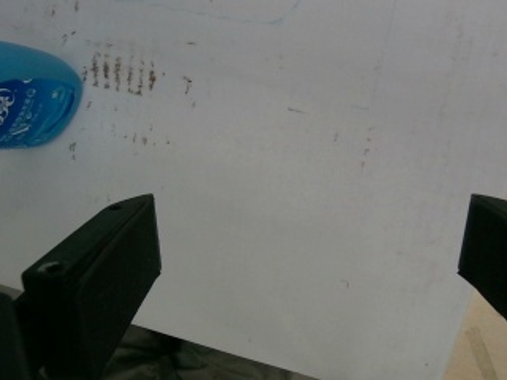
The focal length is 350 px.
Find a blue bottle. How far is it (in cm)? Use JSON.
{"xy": [10, 86], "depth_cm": 24.5}
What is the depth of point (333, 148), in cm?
28.8
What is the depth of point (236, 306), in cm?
32.3
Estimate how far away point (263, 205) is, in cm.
30.4
